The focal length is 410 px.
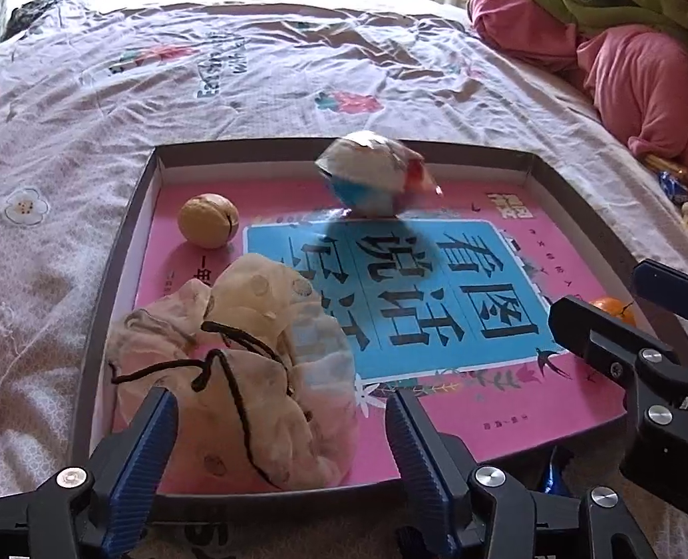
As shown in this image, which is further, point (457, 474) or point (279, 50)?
point (279, 50)

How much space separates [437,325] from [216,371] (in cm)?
11.8

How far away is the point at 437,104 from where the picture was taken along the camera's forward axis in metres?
0.44

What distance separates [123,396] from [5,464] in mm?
76

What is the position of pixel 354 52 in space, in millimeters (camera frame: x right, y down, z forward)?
(25, -320, 520)

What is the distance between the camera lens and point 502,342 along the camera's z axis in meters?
0.20

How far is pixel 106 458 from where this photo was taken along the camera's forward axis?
0.07m

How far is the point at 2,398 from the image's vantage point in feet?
0.44

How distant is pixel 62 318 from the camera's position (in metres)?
0.17

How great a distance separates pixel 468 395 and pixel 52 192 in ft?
0.93

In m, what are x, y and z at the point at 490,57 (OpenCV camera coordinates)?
(0.268, -0.383, 0.612)

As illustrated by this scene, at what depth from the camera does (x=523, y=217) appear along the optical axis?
0.28 m

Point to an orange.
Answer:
(609, 307)

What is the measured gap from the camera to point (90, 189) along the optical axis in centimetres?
24.0

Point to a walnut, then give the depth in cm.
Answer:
(209, 220), 20.3 cm

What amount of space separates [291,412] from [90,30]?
75.8cm

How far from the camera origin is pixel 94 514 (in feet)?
0.19

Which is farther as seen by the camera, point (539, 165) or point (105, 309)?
point (539, 165)

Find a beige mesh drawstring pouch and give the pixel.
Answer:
(253, 365)

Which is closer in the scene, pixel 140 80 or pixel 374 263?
pixel 374 263

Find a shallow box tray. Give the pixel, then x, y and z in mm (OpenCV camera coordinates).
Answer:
(545,169), at (167, -89, 299)
